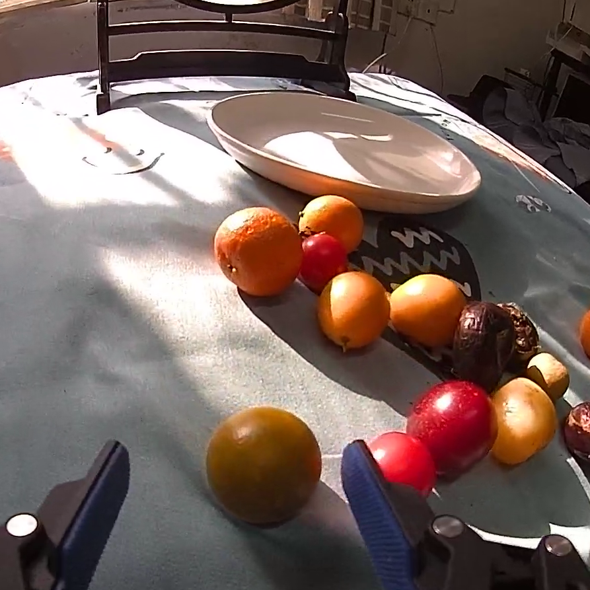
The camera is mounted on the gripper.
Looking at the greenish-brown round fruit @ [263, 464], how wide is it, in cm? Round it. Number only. 4
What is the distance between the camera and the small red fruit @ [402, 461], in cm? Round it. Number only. 13
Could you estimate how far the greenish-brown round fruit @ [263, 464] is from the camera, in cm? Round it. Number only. 12
